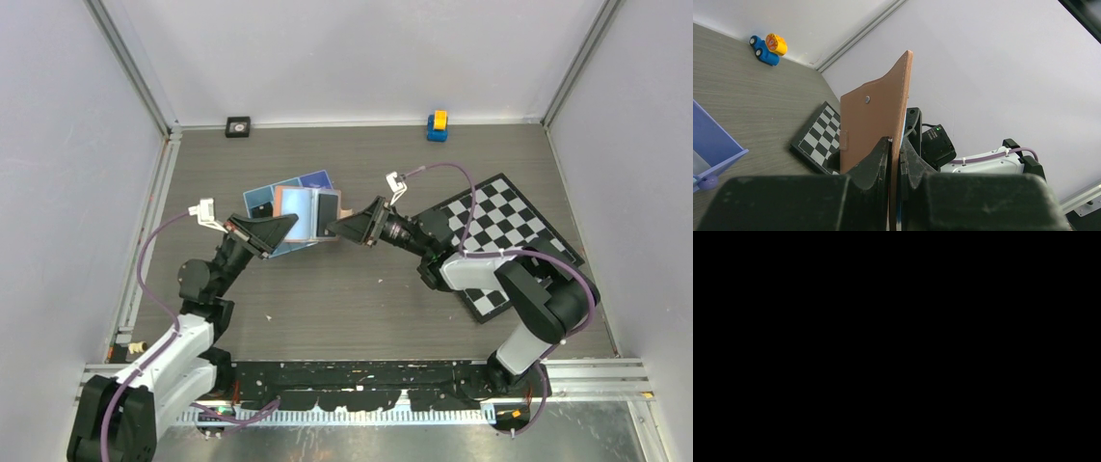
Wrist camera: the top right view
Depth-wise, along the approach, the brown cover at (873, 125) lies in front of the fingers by 2.0cm.
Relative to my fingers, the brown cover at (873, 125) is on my left.
